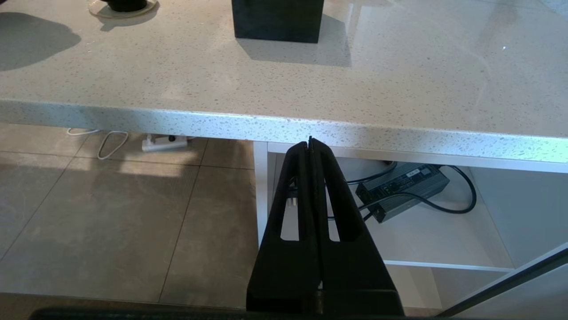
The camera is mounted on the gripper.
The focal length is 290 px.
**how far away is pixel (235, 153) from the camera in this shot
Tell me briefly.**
Somewhere near 48.6 in.

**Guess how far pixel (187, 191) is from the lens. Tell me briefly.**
That's 43.5 in.

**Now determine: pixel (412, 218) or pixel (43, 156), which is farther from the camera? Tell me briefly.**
Farther: pixel (43, 156)

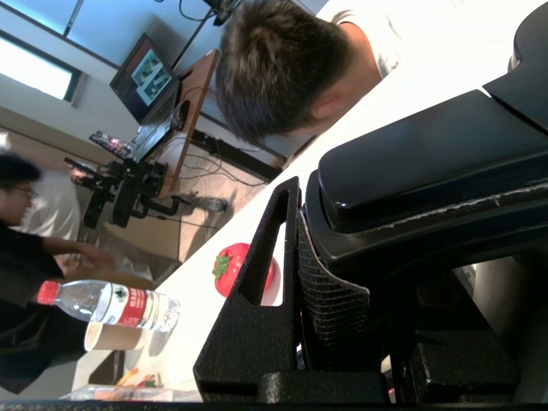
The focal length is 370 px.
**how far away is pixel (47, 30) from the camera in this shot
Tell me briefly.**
Somewhere near 57.0 in.

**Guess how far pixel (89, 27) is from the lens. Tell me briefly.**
That's 57.0 in.

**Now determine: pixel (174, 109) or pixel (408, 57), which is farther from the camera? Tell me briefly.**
Farther: pixel (174, 109)

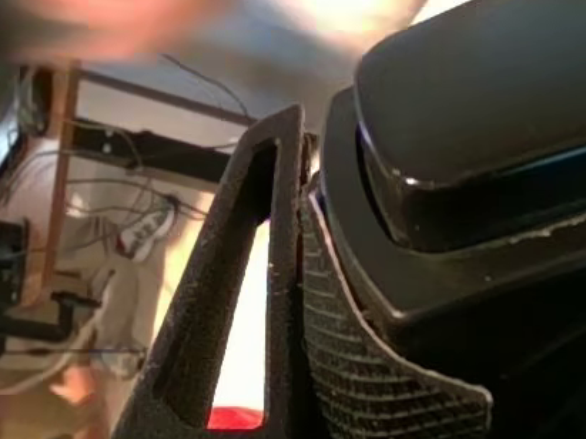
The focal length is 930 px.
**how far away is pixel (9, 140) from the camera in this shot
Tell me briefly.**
Somewhere near 49.6 in.

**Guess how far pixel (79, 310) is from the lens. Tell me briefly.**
That's 51.0 in.

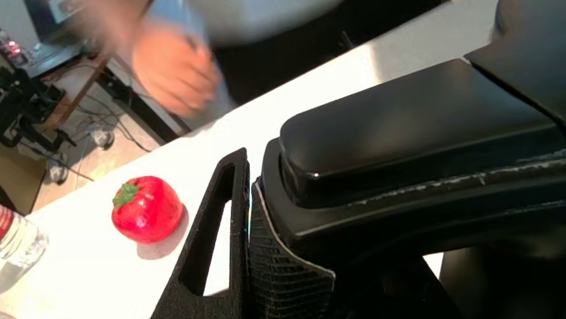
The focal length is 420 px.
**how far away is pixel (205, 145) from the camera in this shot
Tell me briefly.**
Somewhere near 22.1 in.

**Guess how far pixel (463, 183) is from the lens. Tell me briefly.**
That's 2.7 in.

